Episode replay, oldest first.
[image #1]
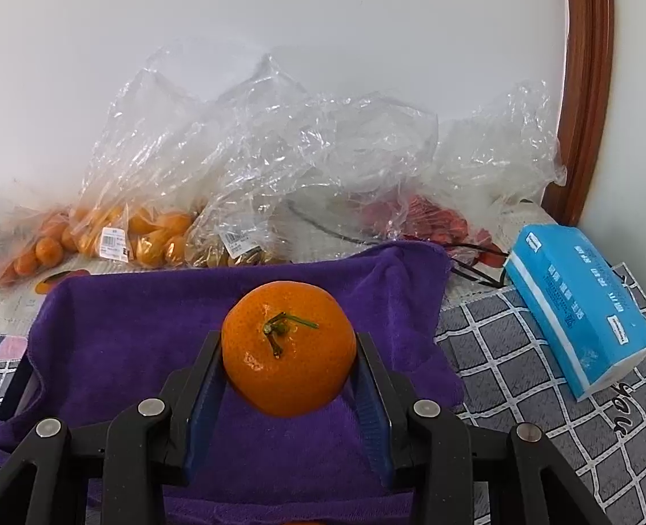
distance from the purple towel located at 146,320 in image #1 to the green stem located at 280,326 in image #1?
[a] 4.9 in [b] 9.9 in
b
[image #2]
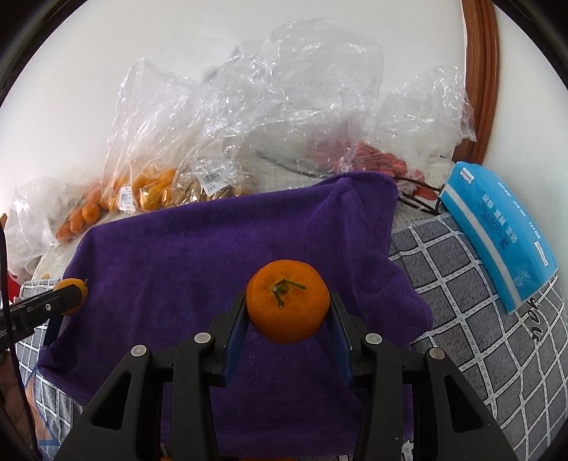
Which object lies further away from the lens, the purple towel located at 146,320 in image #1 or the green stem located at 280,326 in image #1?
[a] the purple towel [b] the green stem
a
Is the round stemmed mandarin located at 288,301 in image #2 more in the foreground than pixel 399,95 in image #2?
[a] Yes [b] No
a
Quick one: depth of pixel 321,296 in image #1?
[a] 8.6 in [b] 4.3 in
b
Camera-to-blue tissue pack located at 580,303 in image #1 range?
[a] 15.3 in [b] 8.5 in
b
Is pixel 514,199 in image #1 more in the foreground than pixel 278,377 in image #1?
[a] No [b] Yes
a
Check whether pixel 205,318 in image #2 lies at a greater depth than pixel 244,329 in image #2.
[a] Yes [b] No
a
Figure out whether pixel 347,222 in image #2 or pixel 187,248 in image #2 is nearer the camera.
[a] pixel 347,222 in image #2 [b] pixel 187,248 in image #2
a
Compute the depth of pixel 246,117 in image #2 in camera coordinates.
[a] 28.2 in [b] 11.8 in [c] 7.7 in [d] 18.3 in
c
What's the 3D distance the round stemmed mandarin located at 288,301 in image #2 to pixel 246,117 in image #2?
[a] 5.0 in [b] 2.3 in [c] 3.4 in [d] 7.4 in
d
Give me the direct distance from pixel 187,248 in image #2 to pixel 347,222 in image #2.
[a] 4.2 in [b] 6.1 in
b
